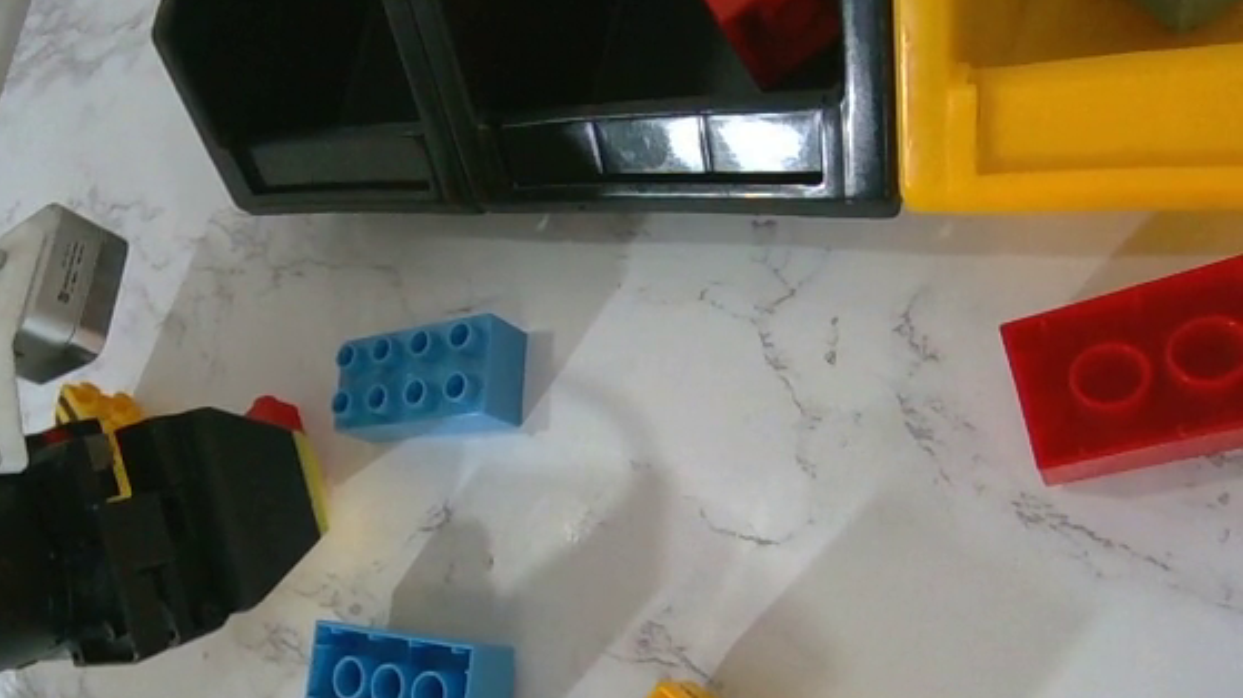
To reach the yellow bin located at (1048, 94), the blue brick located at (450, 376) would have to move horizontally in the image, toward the right.
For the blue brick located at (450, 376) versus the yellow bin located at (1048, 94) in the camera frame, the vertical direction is down.
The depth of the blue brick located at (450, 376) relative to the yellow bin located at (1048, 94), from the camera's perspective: farther.
